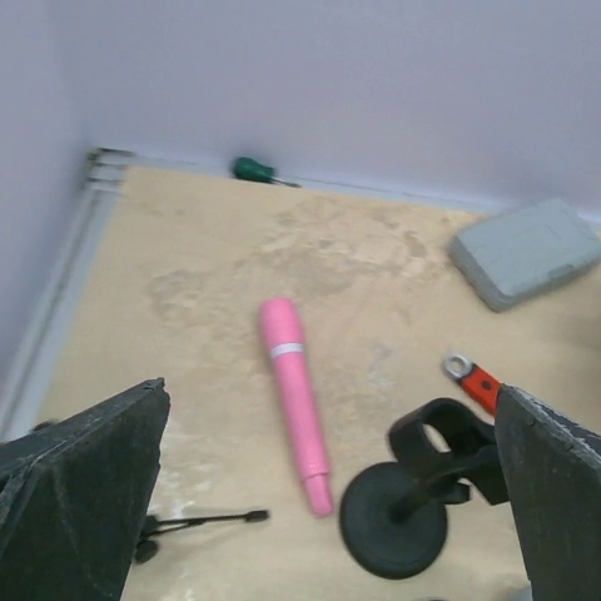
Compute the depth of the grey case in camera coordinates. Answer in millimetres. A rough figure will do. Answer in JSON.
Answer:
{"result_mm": 705}
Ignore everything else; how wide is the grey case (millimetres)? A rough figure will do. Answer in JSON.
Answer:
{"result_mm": 120}
